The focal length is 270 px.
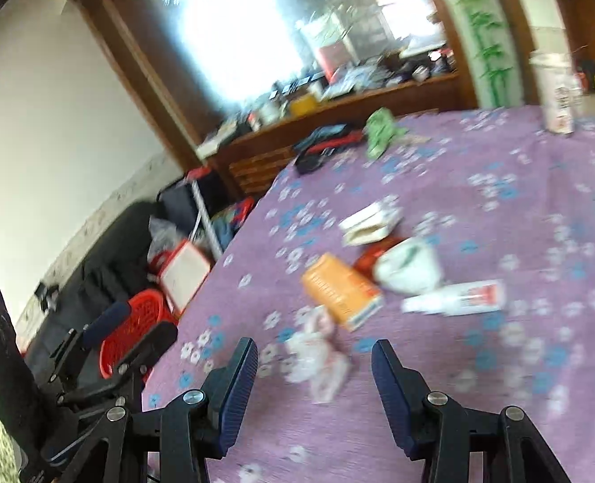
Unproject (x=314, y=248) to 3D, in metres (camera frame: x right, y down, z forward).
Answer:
(0.026, 0.011, 0.418)

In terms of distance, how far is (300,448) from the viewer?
0.651 ft

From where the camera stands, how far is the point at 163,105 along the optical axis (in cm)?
135.7

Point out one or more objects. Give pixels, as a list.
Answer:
- worktop (556, 389)

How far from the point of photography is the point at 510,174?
33.6 centimetres

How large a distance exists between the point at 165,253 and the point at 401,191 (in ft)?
3.593

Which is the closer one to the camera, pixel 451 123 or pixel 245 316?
pixel 245 316

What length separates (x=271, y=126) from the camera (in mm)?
1025

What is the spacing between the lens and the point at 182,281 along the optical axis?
1002mm

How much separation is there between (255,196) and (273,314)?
40.04 inches

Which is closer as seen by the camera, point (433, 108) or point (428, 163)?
point (428, 163)

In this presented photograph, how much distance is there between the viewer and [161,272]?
1.089m

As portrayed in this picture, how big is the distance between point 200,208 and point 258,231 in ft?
2.464

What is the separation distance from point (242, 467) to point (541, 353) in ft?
0.995

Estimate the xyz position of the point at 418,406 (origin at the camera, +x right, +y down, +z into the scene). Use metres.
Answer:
(0.036, 0.049, 0.065)

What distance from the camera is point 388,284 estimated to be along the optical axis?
0.890 ft

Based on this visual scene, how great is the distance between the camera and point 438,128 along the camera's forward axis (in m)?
0.561

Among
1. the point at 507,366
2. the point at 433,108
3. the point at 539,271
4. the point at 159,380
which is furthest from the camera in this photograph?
the point at 433,108
